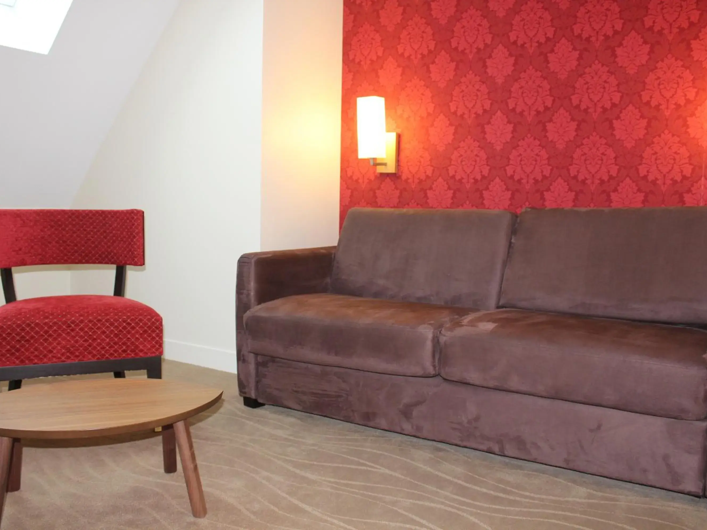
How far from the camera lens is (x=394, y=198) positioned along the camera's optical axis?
338cm

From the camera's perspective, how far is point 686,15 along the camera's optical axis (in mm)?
2586

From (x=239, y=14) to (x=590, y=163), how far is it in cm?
183

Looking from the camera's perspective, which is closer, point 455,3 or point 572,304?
point 572,304

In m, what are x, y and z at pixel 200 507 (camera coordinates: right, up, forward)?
(-0.41, -0.64, 1.63)

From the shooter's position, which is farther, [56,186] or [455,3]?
[56,186]

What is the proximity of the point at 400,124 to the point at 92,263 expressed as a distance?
1714 millimetres

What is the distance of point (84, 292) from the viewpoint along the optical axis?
3.97 meters

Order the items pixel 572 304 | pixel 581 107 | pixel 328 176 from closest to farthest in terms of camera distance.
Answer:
pixel 572 304
pixel 581 107
pixel 328 176

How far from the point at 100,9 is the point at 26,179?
1124 mm

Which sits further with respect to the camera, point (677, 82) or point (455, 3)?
point (455, 3)

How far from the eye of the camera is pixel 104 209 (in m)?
3.25

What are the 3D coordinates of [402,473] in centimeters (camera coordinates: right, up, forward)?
(16, -66, 197)

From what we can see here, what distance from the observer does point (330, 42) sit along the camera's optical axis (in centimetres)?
345

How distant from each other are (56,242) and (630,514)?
7.72ft

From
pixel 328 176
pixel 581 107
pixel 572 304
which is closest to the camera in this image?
pixel 572 304

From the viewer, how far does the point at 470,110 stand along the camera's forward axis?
10.2 ft

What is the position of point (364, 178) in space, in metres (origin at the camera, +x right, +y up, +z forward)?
(0.06, 0.49, 3.48)

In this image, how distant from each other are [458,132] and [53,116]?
221 cm

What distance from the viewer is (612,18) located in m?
2.73

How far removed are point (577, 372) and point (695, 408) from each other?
31 cm

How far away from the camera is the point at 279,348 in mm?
2421

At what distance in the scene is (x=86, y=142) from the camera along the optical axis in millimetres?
3677
